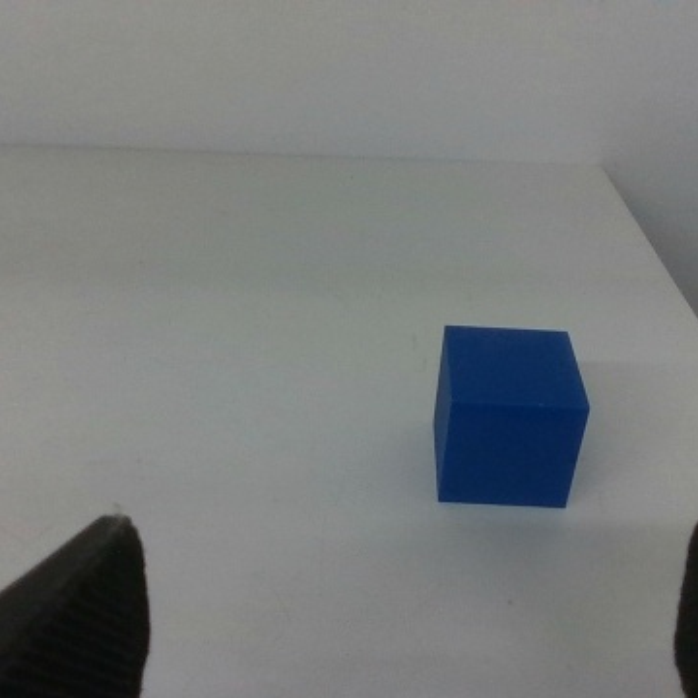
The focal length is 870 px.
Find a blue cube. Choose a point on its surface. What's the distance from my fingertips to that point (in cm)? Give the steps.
Where the fingertips would meet: at (409, 589), depth ≈ 11.9 cm
Blue cube: at (512, 398), depth ≈ 30.5 cm
Ahead = object depth - fingertip depth = 30.5 - 11.9 = 18.6 cm
Right of the fingertips ≈ 4.7 cm
Down from the fingertips ≈ -1.6 cm
Total distance = √(ahead² + right² + down²) = √(18.6² + 4.7² + (-1.6)²) = 19.3 cm
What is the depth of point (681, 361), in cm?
42.2
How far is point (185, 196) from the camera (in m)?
0.548
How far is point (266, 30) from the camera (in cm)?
56.7
